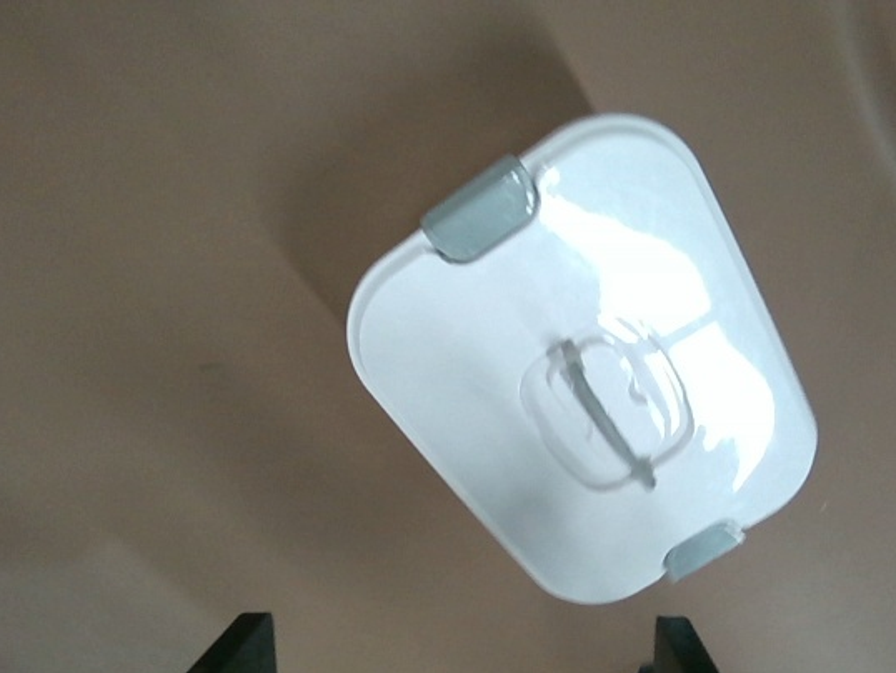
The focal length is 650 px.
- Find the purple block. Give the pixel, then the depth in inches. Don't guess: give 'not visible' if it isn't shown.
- not visible
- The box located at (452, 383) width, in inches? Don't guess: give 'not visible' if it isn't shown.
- 9.4 inches.
